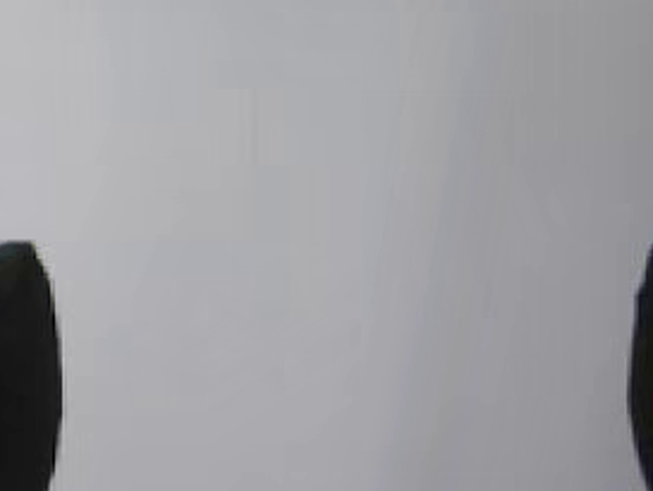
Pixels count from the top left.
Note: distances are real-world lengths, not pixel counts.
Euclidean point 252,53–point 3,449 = 289 mm
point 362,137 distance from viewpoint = 390 mm
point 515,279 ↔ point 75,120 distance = 155 mm
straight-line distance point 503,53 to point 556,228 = 62 mm
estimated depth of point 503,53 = 388 mm
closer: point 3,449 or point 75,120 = point 3,449
